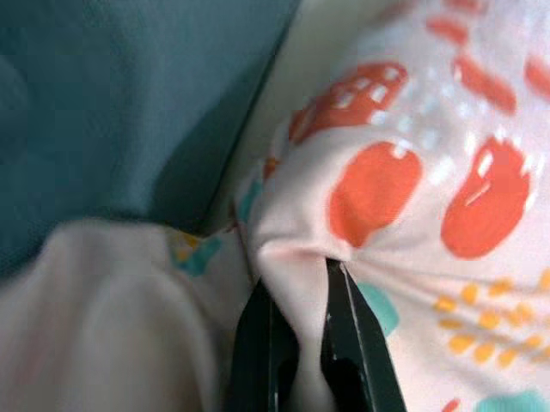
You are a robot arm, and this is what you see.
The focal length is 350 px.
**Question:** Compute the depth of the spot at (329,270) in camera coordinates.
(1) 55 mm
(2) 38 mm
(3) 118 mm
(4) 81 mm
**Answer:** (4)

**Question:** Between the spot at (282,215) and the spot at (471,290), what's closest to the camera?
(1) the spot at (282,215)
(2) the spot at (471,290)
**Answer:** (1)

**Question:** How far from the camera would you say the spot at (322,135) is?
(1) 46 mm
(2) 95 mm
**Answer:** (2)

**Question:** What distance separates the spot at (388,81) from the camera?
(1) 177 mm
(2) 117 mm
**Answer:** (2)

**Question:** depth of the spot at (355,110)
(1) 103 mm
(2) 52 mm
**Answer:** (1)

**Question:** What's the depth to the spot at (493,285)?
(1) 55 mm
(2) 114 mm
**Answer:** (2)

